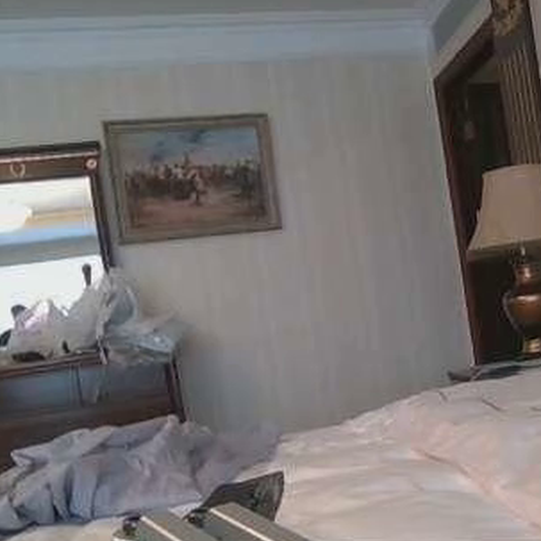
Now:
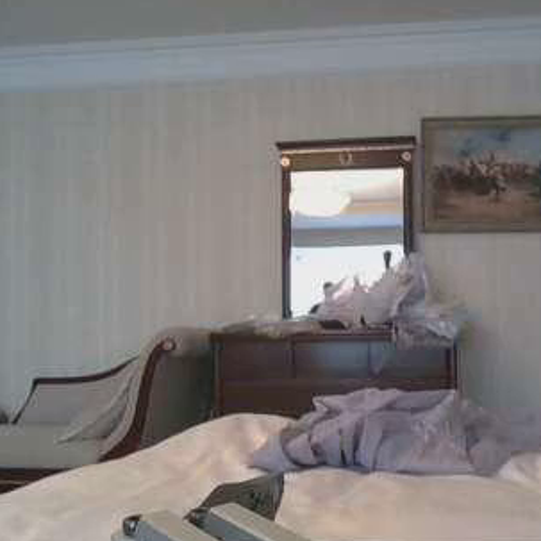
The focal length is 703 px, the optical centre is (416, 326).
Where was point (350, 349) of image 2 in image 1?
[55, 380]
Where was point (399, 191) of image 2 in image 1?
[87, 202]
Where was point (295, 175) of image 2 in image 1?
out of view
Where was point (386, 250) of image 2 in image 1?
[84, 264]
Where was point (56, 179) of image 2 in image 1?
out of view
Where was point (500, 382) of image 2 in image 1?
[228, 389]
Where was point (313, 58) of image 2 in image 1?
out of view
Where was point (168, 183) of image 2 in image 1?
out of view
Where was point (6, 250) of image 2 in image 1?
out of view
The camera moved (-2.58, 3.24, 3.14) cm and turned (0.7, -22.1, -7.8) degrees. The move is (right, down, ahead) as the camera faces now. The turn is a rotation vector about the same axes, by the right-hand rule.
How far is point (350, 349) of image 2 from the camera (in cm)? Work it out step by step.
Match in image 1: (55, 380)
Lens distortion: small
With the camera's turn undone = (55, 380) rotated by (-0.7, 22.1, 7.8) degrees = (349, 356)
Parallax in y = 356 - 349 = 7 px, too small to triangulate
Depth ≈ 322.1 cm
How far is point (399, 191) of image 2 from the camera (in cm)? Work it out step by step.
Match in image 1: (87, 202)
Lens distortion: small
With the camera's turn undone = (87, 202) rotated by (-0.7, 22.1, 7.8) degrees = (396, 200)
Parallax in y = 200 - 191 = 9 px, too small to triangulate
Depth ≈ 368.4 cm
